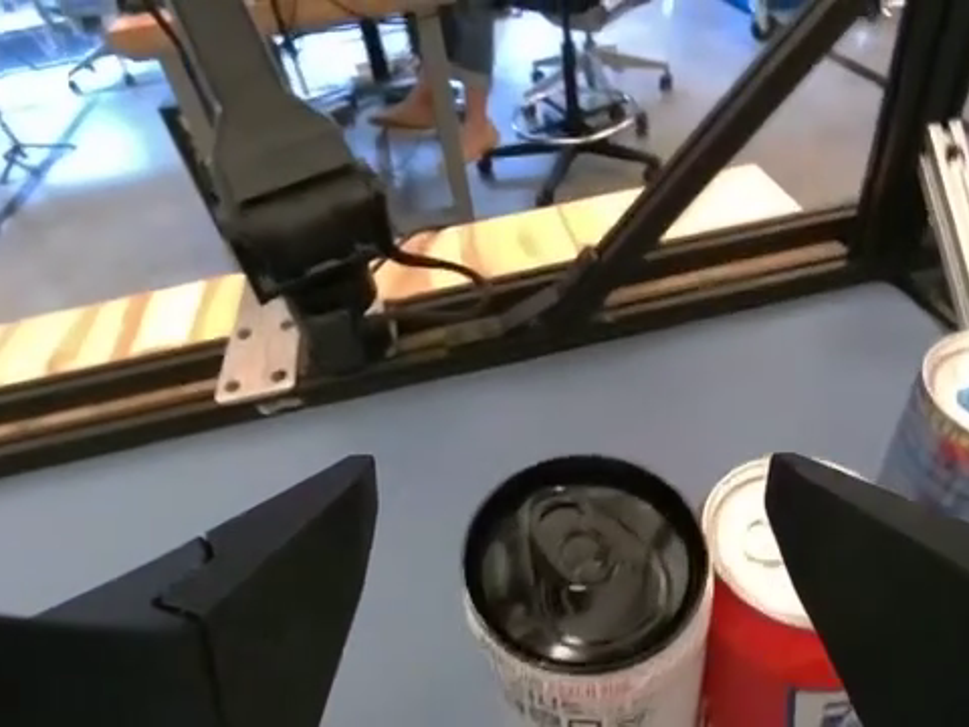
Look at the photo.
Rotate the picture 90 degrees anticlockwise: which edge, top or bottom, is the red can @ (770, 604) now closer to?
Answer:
top
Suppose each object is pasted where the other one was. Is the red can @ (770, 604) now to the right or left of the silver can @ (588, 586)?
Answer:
left
